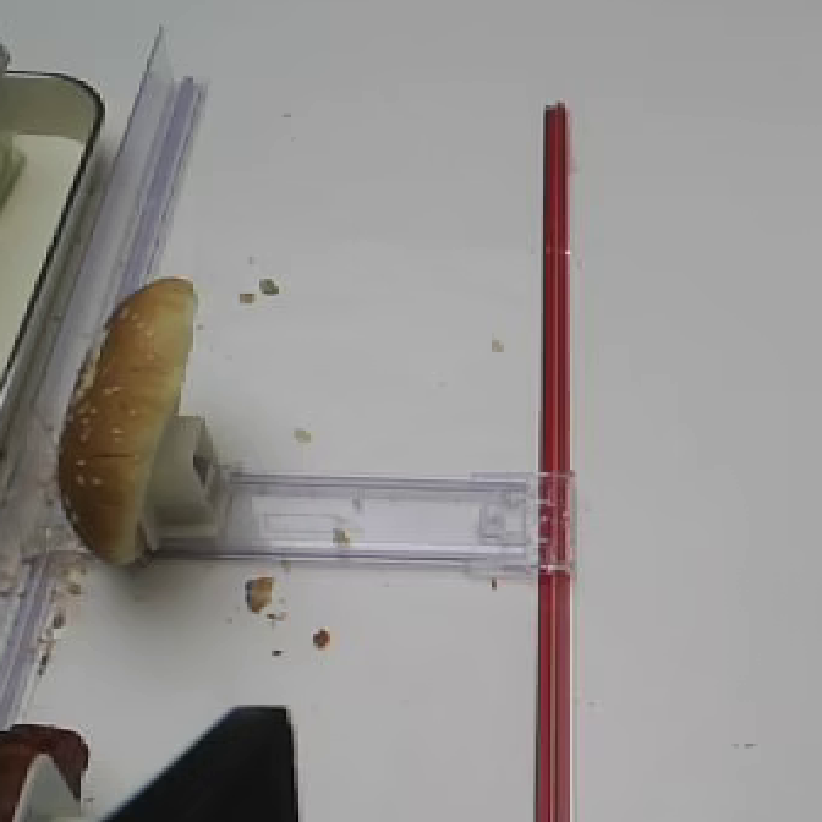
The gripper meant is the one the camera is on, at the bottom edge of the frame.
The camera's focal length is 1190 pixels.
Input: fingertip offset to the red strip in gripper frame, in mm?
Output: Left by 5 millimeters, down by 147 millimeters, forward by 188 millimeters.
